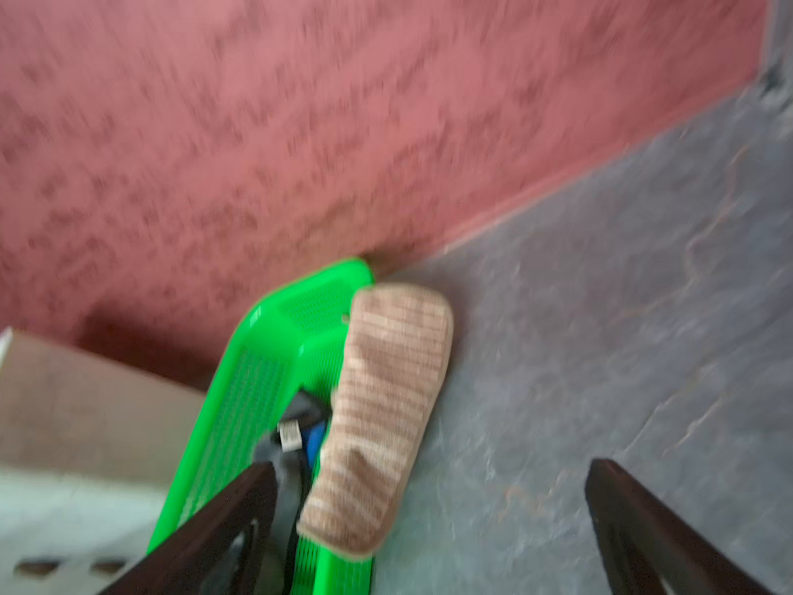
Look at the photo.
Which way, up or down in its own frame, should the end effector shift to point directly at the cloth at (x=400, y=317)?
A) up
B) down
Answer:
B)
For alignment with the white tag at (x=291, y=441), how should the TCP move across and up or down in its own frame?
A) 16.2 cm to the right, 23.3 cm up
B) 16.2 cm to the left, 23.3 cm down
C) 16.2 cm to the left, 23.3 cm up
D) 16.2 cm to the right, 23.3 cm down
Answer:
B)
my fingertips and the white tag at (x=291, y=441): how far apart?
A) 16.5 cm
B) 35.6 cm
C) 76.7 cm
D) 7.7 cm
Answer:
B)
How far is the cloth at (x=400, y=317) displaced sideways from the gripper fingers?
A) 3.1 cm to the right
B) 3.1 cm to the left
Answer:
B)
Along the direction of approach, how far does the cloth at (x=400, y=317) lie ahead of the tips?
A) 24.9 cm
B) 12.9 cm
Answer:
A)
